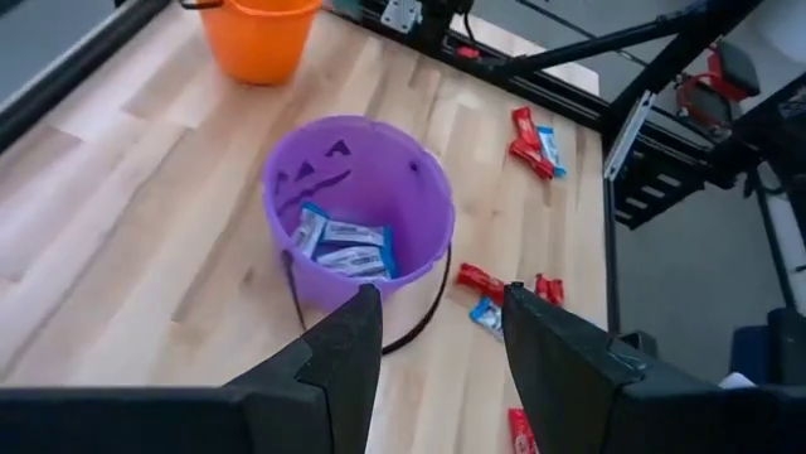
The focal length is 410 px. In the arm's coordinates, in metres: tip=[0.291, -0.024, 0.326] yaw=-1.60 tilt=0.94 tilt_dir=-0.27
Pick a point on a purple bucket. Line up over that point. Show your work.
Purple bucket: at (359, 207)
Where the gripper would land: (306, 429)
Offset right in the picture ≈ 0.030 m
Offset up in the picture ≈ 0.240 m
Picture right, in the arm's axes = (cos(yaw), sin(yaw)) = (cos(-1.60), sin(-1.60)) = (-0.029, -1.000)
Picture up, in the arm's axes = (-sin(yaw), cos(yaw)) = (1.000, -0.029)
Move = offset right * picture right + offset up * picture up = 0.030 * (-0.029, -1.000) + 0.240 * (1.000, -0.029) = (0.239, -0.037) m
Target = tip + move = (0.291, -0.024) + (0.239, -0.037) = (0.530, -0.061) m
Length of the move = sqrt(0.239^2 + (-0.037)^2) = 0.242 m
Lined up before moving (within 0.02 m)? 0.242 >= 0.02, so no
